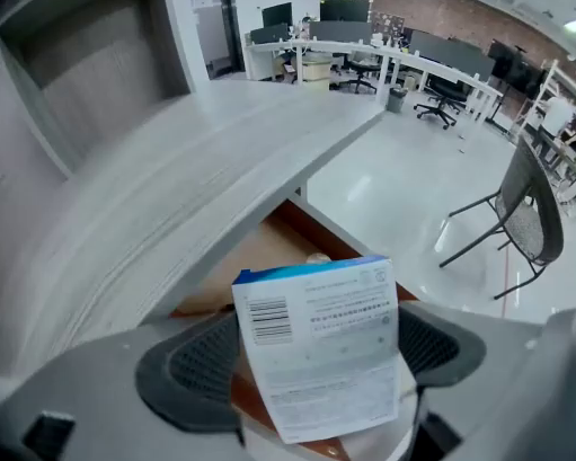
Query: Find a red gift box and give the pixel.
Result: red gift box not found
Query: Looking at this photo, what's the depth of the barcode? Give it in inches. Just the number.
Result: 2.9
Query: Is the surface at (220, 267) or is the surface at (319, 102) the farther one from the camera?
Result: surface at (220, 267)
Query: How far away from the viewer does the surface at (157, 244) sit? Give it in inches. Just the number.
Result: 3.0
